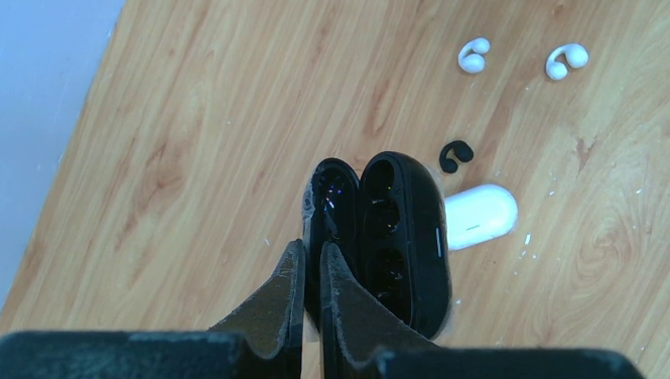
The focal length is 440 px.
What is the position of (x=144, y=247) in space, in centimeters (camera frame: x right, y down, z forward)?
(-20.1, 6.1, 44.9)

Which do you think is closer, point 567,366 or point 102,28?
point 567,366

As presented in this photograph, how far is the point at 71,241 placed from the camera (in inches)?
19.13

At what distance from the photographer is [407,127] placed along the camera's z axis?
371 millimetres

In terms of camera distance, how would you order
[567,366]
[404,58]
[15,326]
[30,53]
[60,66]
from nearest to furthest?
[567,366] → [404,58] → [30,53] → [60,66] → [15,326]

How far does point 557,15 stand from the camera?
0.34 metres

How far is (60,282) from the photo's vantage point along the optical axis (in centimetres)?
48.5

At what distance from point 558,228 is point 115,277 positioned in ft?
1.41

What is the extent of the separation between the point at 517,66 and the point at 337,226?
0.880 ft

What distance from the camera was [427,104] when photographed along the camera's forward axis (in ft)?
1.21

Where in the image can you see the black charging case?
[405,241]

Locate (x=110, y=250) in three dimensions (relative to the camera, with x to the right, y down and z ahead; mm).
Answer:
(-247, 67, 465)

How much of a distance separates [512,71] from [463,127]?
0.184ft

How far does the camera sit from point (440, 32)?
0.37 metres

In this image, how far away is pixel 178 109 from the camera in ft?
1.49

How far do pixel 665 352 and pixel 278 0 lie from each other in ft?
1.40

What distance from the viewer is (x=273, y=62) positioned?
1.385 ft

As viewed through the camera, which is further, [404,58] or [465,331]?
[404,58]
